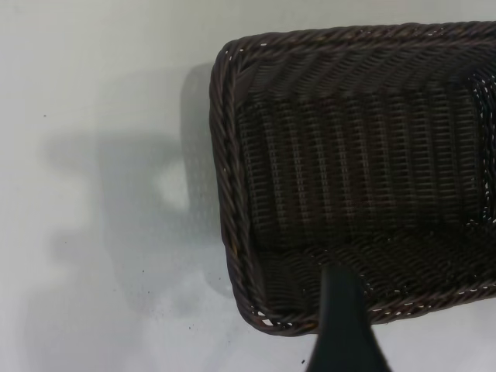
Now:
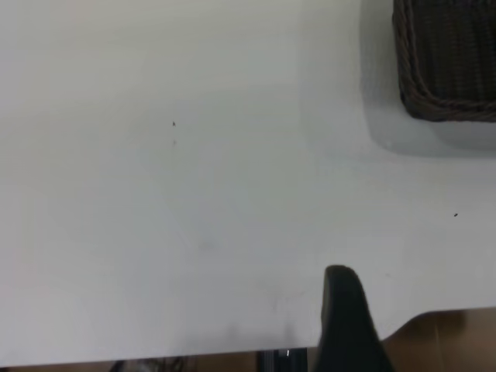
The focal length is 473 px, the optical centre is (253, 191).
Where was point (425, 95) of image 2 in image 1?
[264, 312]
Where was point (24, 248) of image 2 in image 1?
out of view
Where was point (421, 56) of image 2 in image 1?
[263, 179]
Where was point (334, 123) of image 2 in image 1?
[161, 273]
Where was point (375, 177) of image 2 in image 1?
[215, 335]
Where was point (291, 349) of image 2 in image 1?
out of view
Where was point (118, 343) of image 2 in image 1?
out of view
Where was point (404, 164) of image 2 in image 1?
hidden
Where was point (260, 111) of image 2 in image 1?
[59, 271]
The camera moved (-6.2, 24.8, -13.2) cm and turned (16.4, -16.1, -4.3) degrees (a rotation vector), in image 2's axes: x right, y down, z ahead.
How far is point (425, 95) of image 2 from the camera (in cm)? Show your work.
In image 1: (264, 312)
Lens distortion: small
Corrected for the turn = (264, 312) rotated by (-16.4, 16.1, 4.3) degrees = (396, 490)
Shift in y = 490 - 95 = 395 px
Pixels from centre = 490 - 191 = 299 px
Depth = (focal length * move down - pixels from centre * move ahead) / shift = (473 * 24.8 - 299 * (-13.2)) / 395 = (11730.4 - (-3946.8)) / 395 = 15677.2 / 395 = 39.7 cm
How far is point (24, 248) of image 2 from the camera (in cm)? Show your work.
In image 1: out of view, so can't triangulate
Depth by eye ≈ 47.0 cm
